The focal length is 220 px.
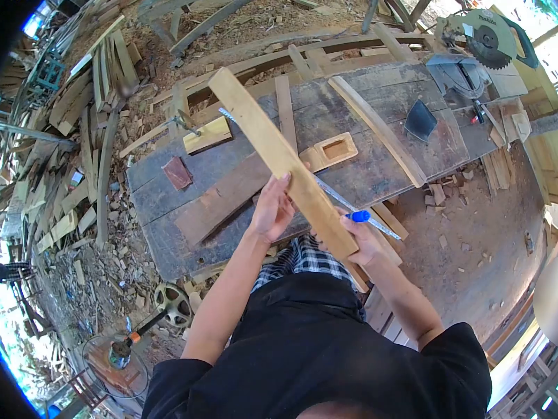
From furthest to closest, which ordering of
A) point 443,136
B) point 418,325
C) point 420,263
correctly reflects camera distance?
point 420,263, point 443,136, point 418,325

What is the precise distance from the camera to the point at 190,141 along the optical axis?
1.923 feet

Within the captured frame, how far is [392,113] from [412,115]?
6.7cm

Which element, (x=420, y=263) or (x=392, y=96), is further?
(x=420, y=263)

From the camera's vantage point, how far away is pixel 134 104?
4.532ft

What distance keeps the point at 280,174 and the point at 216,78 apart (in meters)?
0.24

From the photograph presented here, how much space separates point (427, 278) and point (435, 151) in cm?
114.5

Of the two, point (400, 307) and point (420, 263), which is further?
point (420, 263)

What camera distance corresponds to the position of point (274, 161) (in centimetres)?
36.9

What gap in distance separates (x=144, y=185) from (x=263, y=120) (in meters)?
0.52

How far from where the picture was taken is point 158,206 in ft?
2.04

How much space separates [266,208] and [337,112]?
1.292 ft

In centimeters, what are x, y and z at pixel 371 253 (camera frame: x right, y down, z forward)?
(17.8, 8.5, 38.1)

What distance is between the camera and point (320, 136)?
1.871 ft

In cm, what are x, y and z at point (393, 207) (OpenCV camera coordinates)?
(74.1, -1.5, 125.1)

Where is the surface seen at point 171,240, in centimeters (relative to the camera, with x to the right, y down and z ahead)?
(-34.6, 9.9, 62.2)

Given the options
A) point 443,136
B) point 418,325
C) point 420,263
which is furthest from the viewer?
point 420,263

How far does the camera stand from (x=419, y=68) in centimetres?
52.9

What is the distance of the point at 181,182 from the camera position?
59.2cm

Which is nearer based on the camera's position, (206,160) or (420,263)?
(206,160)

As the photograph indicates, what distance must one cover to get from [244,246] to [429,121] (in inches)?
25.79

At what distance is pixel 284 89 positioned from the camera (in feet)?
1.87

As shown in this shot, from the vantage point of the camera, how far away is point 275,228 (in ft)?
1.26
